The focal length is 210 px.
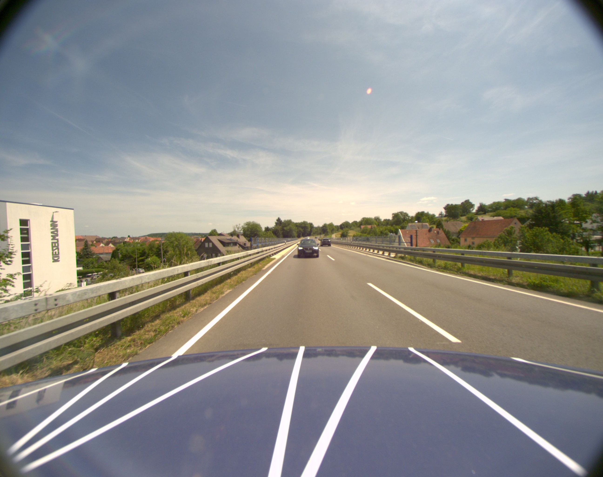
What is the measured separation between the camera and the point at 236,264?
8983 millimetres

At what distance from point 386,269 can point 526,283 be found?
5200 mm

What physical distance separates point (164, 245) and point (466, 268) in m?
91.1

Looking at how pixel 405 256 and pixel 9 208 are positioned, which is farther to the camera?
pixel 9 208

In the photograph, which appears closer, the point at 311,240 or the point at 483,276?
the point at 483,276

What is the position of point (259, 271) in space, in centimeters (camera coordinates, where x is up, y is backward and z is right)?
(-149, -1026, -208)

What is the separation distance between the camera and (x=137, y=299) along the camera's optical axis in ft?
13.7

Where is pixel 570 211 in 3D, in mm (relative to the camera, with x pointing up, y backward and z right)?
(9531, -69195, 87492)

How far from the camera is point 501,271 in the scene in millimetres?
7047

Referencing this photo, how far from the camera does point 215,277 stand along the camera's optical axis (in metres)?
6.34

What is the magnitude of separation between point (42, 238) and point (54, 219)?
3.64 meters

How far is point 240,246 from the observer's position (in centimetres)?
6773

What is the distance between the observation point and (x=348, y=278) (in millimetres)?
8819

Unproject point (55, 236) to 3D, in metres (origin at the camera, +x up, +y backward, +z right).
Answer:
(0.71, -35.55, -41.54)

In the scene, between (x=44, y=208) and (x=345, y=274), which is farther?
(x=44, y=208)

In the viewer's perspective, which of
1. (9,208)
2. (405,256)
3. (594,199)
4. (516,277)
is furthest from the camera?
(594,199)

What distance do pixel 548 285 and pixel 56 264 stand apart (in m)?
56.7

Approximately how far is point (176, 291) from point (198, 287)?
89cm

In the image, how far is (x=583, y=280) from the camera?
5.05 meters

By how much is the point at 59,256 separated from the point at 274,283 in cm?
4920

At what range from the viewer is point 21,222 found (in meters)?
31.4

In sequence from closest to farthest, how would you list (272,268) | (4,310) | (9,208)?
(4,310)
(272,268)
(9,208)

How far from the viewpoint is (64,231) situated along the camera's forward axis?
3688 cm
